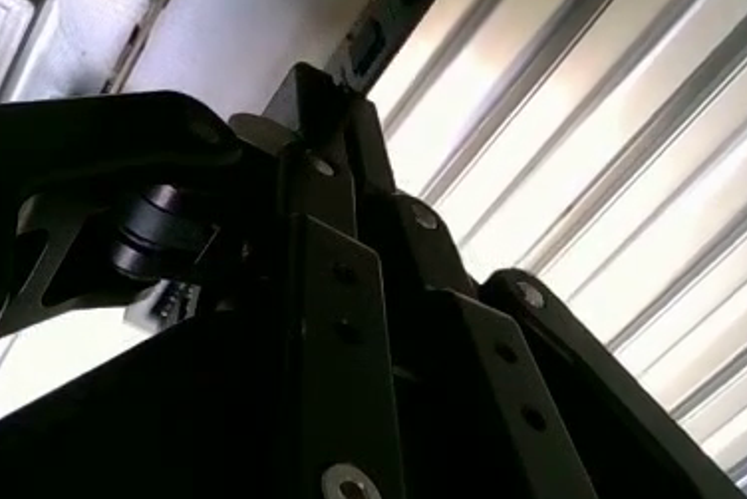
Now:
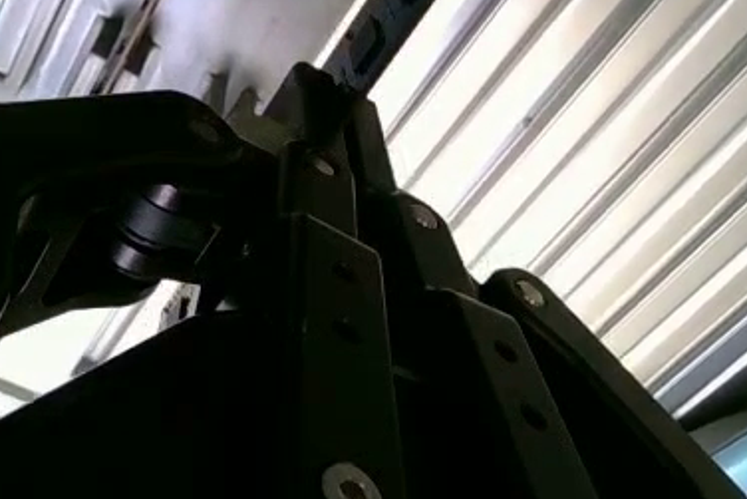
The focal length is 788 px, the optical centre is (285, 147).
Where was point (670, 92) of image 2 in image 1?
[739, 183]
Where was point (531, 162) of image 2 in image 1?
[570, 261]
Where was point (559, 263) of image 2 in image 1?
hidden
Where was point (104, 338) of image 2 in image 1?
hidden
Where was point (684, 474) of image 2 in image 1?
on the gripper
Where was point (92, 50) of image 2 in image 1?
hidden
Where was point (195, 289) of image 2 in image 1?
on the gripper
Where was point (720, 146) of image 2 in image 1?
out of view
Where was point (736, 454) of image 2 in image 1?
out of view
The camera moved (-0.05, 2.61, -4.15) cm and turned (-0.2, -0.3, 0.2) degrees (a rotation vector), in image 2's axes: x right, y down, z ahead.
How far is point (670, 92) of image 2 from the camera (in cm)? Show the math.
Same point in image 1: (739, 183)
Lens distortion: small
With the camera's turn undone = (739, 183) rotated by (0.2, 0.3, -0.2) degrees = (745, 179)
Shift in y = 179 − 92 = 87 px
Pixels from centre = 179 − 147 = 32 px
Depth = (focal length × move down − pixels from centre × move ahead) ÷ shift = (788 × 2.61 − 32 × (-4.15)) ÷ 87 = (2056.68 − (-132.8)) ÷ 87 = 2189.48 ÷ 87 = 25.2 cm
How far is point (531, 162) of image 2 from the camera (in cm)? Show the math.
Same point in image 1: (570, 261)
Lens distortion: small
With the camera's turn undone = (570, 261) rotated by (0.2, 0.3, -0.2) degrees = (575, 257)
Shift in y = 257 − 162 = 95 px
Pixels from centre = 257 − 147 = 110 px
Depth = (focal length × move down − pixels from centre × move ahead) ÷ shift = (788 × 2.61 − 110 × (-4.15)) ÷ 95 = (2056.68 − (-456.5)) ÷ 95 = 2513.18 ÷ 95 = 26.5 cm
